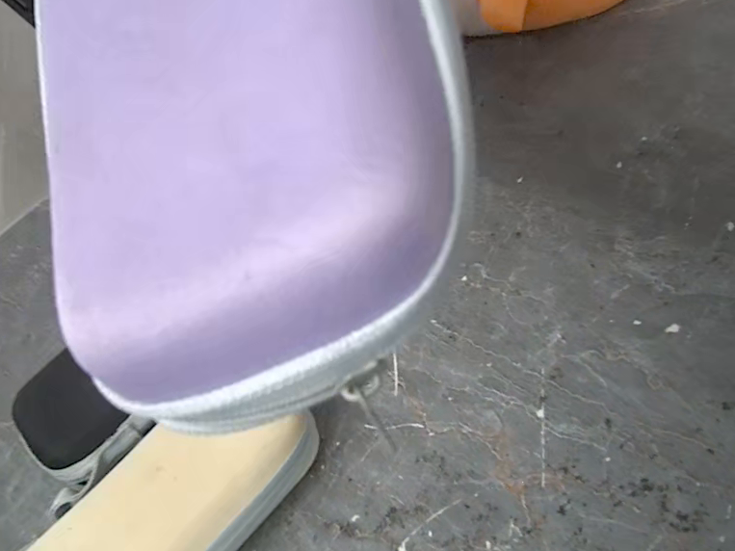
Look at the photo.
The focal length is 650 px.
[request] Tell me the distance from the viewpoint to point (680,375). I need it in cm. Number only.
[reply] 32.6
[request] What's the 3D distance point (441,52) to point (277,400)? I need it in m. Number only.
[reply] 0.060
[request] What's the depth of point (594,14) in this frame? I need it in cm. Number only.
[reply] 49.8
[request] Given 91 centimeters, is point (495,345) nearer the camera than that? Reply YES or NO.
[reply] YES.
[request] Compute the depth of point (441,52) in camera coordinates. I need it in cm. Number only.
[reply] 10.8
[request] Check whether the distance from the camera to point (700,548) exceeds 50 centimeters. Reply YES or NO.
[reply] NO.
